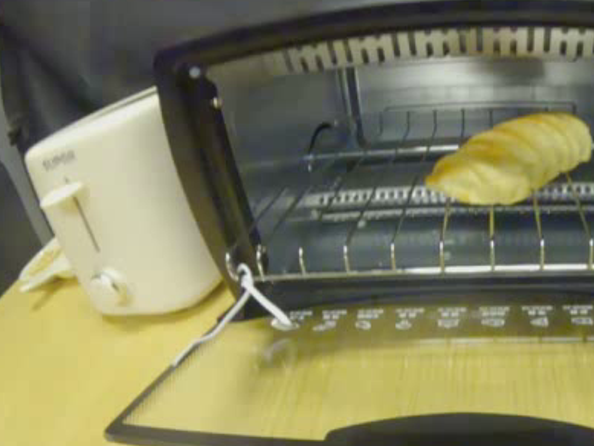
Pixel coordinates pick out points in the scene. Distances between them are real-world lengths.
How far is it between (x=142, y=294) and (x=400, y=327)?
0.582 ft

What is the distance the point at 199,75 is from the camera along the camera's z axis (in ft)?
0.725

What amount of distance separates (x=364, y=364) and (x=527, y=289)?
0.097 m

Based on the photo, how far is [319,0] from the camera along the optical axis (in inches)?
7.44

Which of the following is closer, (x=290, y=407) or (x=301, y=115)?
(x=290, y=407)

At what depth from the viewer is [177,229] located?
0.304m

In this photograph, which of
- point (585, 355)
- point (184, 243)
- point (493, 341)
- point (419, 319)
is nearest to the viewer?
point (585, 355)

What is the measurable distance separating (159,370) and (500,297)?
0.213 metres

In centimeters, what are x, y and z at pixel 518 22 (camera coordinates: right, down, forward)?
(7.3, -9.6, 16.6)

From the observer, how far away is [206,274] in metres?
0.323

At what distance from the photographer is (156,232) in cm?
29.9

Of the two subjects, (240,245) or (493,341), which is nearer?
(493,341)

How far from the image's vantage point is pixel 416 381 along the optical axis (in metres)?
0.220

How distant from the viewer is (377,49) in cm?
19.4

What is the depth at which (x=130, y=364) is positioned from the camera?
0.309 meters

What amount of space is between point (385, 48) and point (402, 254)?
0.414 ft

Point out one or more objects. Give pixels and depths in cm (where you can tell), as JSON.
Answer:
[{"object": "white toaster", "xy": [119, 217], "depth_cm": 29.4}, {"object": "wire rack", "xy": [463, 225]}]

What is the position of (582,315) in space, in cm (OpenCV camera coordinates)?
(15.0, 5.3, 22.3)
